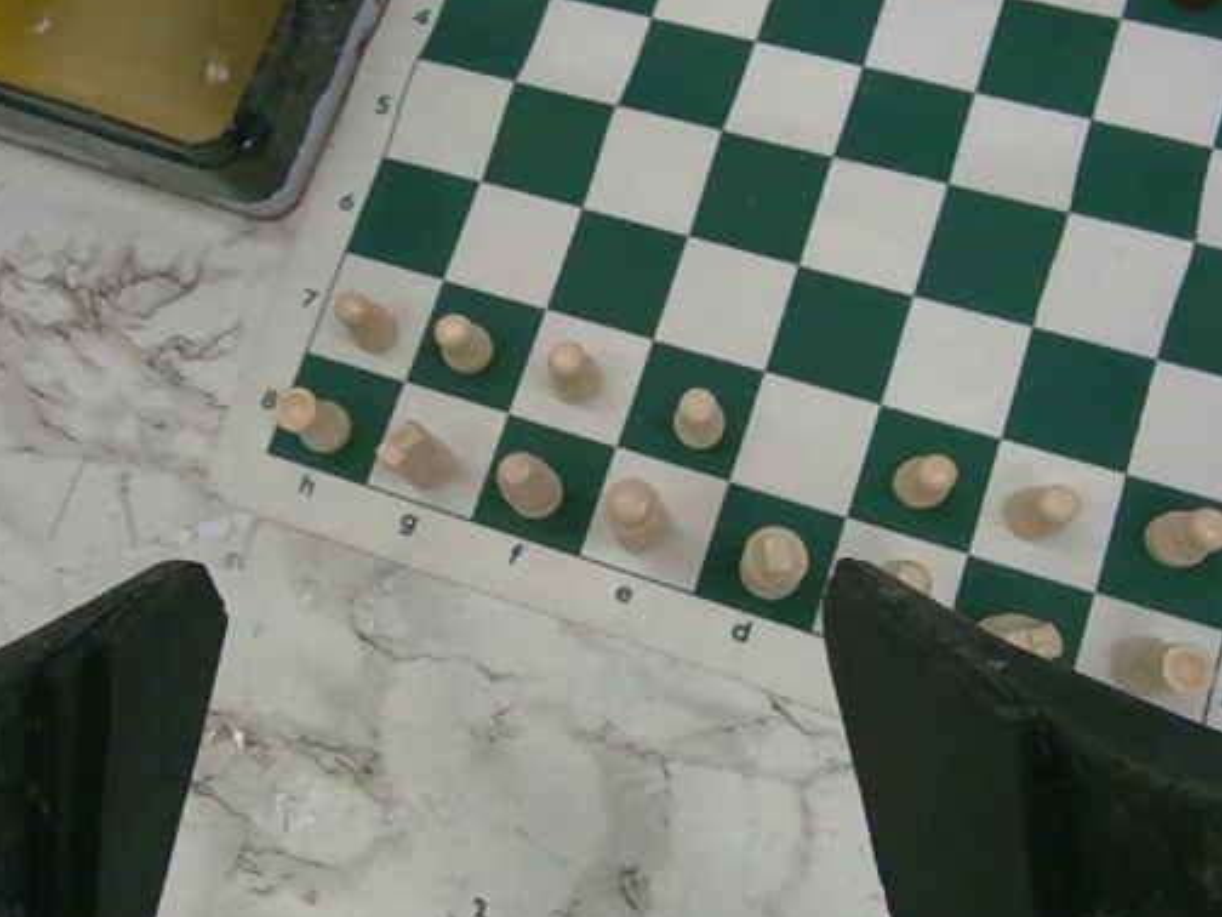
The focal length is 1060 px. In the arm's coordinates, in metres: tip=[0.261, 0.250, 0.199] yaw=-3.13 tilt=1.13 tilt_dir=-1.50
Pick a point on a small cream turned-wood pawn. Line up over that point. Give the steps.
Small cream turned-wood pawn: pixel (1186, 534)
Where the gripper would land: (624, 657)
Gap right in the picture ≈ 0.157 m
Gap up in the picture ≈ 0.028 m
Picture right, in the arm's axes = (cos(yaw), sin(yaw)) = (cos(-3.13), sin(-3.13)) = (-1.000, -0.012)
Picture up, in the arm's axes = (-sin(yaw), cos(yaw)) = (0.012, -1.000)
Move = gap right · picture right + gap up · picture up = 0.157 · (-1.000, -0.012) + 0.028 · (0.012, -1.000) = (-0.157, -0.030) m
New position = tip + move = (0.261, 0.250) + (-0.157, -0.030) = (0.104, 0.220) m
Length of the move = √((-0.157)² + (-0.030)²) = 0.160 m
Lined up before moving (within 0.02 m)? 0.160 ≥ 0.02, so no
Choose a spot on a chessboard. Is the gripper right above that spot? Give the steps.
Chessboard: pixel (852, 212)
Where the gripper would land: (624, 657)
Gap right in the picture ≈ 0.079 m
Gap up in the picture ≈ 0.138 m
Picture right, in the arm's axes = (cos(yaw), sin(yaw)) = (cos(-3.13), sin(-3.13)) = (-1.000, -0.012)
Picture up, in the arm's axes = (-sin(yaw), cos(yaw)) = (0.012, -1.000)
Move = gap right · picture right + gap up · picture up = 0.079 · (-1.000, -0.012) + 0.138 · (0.012, -1.000) = (-0.077, -0.139) m
New position = tip + move = (0.261, 0.250) + (-0.077, -0.139) = (0.184, 0.111) m
Length of the move = √((-0.077)² + (-0.139)²) = 0.159 m
Lined up (within 0.02 m)? 0.159 ≥ 0.02, so no
